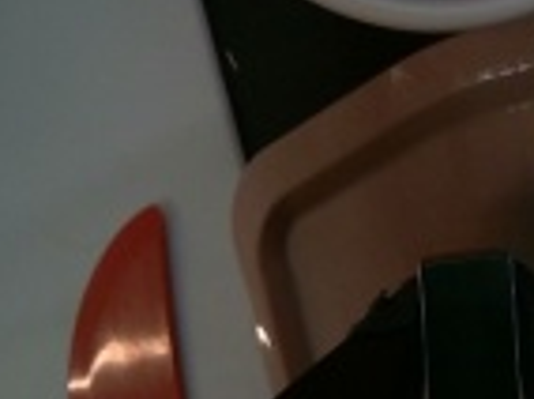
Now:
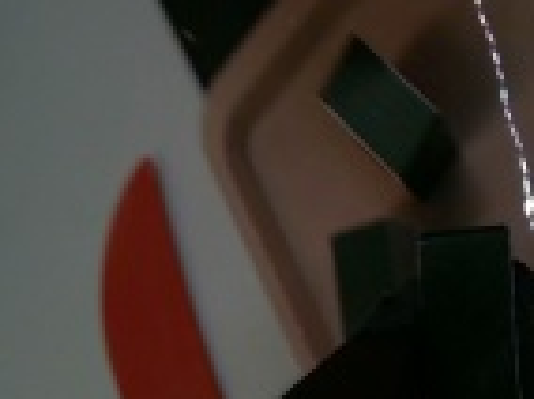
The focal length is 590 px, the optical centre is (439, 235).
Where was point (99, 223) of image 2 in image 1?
[83, 254]
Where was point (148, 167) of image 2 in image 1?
[157, 213]
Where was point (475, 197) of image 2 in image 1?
out of view
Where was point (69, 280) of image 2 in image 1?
[34, 305]
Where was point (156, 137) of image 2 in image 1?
[172, 179]
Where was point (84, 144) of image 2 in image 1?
[76, 147]
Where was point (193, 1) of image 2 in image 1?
[247, 29]
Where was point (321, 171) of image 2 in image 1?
hidden
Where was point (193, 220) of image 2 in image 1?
[204, 299]
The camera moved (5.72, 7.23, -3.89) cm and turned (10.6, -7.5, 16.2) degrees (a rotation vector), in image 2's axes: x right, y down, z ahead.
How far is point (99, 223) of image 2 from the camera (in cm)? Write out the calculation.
In image 1: (83, 254)
Lens distortion: small
With the camera's turn undone = (83, 254) rotated by (-10.6, 7.5, -16.2) degrees = (203, 445)
Disparity in y = 445 - 223 = 222 px
Pixels from centre = 445 - 235 = 210 px
Depth = (focal length * move down - pixels from centre * move ahead) / disparity = (590 * 7.23 - 210 * (-3.89)) / 222 = (4265.7 - (-816.9)) / 222 = 5082.6 / 222 = 22.9 cm
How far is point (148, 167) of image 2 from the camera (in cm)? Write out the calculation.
In image 1: (157, 213)
Lens distortion: small, but non-square pixels can throw off triangulation
Estimated depth ≈ 23.3 cm
